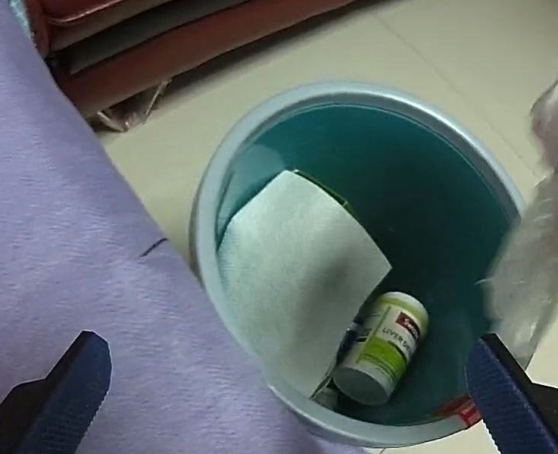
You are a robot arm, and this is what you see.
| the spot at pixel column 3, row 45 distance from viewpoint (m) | 0.18 |
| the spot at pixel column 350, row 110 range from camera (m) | 0.32 |
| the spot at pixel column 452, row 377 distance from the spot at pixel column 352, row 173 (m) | 0.18 |
